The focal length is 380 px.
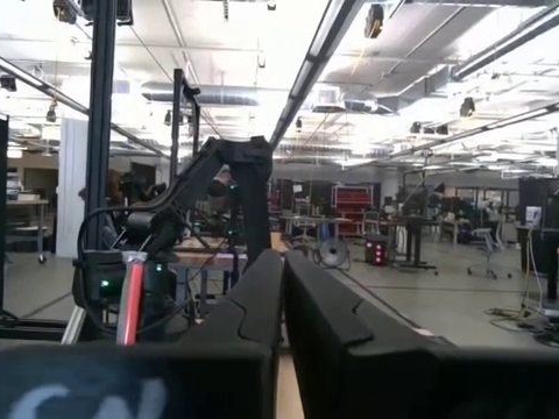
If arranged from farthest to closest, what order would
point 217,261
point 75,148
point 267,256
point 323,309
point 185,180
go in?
1. point 75,148
2. point 217,261
3. point 185,180
4. point 267,256
5. point 323,309

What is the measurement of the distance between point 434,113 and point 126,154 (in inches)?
149.24

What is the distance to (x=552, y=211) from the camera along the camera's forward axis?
345.7cm

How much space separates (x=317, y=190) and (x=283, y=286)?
477.4cm

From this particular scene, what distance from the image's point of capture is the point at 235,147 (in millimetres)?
658

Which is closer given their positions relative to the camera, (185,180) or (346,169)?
(185,180)

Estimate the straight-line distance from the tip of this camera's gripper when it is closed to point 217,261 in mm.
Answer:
1827

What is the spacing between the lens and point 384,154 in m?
4.999

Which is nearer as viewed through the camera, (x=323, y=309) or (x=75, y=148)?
(x=323, y=309)

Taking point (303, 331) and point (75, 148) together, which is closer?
point (303, 331)

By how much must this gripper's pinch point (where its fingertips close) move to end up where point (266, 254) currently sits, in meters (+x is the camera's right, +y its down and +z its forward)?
(-0.005, -0.005, -0.007)

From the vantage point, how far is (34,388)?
0.110ft

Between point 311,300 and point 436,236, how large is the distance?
5267 millimetres

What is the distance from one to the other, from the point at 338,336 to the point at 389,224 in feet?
16.528

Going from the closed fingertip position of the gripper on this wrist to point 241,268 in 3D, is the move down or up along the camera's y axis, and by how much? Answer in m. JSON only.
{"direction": "down", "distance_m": 0.279}

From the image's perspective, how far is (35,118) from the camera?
4.287 metres

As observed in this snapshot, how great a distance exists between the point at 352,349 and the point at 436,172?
537.0 cm

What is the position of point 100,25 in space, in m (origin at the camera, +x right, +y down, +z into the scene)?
(-0.317, -0.328, 0.641)

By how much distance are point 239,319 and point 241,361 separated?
0.101ft

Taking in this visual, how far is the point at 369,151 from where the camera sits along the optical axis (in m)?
4.982

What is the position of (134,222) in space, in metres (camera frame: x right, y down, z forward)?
(-0.213, 0.020, 0.541)

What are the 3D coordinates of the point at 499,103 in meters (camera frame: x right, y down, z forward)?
(2.547, -1.244, 4.625)

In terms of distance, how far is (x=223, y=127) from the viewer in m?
4.729

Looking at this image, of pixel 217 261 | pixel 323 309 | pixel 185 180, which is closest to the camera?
pixel 323 309

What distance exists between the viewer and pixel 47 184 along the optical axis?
4.312 metres

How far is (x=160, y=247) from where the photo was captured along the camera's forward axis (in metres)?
0.531

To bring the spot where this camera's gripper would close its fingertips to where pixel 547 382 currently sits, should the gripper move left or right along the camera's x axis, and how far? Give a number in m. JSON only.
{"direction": "right", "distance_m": 0.024}
